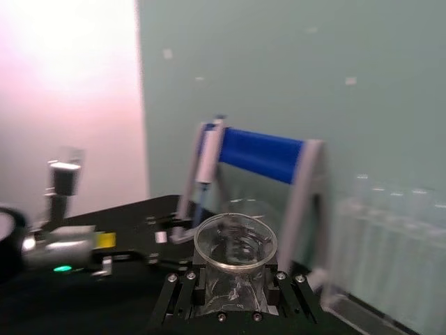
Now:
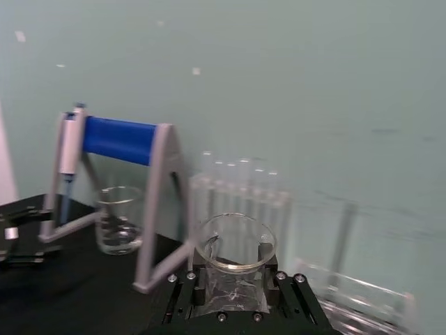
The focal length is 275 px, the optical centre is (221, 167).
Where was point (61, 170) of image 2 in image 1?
[198, 179]
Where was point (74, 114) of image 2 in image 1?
[214, 125]
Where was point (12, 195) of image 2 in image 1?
[145, 193]
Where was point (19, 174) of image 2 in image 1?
[153, 174]
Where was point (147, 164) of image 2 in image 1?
[289, 182]
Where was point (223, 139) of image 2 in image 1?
[379, 160]
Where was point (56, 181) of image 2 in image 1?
[191, 188]
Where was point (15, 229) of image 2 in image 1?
[164, 233]
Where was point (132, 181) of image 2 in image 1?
[258, 195]
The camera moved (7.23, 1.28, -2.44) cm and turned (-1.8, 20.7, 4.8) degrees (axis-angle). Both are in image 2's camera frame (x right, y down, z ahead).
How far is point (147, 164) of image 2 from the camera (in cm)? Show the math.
In image 1: (289, 182)
Lens distortion: small
With the camera's turn undone = (289, 182) rotated by (1.8, -20.7, -4.8) degrees = (189, 172)
Disparity in x = 189 − 147 = 42 px
Pixels from centre = 189 − 221 = -32 px
Depth = (focal length × move right − pixels from centre × move ahead) ÷ disparity = (275 × 7.23 − (-32) × (-2.44)) ÷ 42 = (1988.25 − 78.08) ÷ 42 = 1910.17 ÷ 42 = 45.5 cm
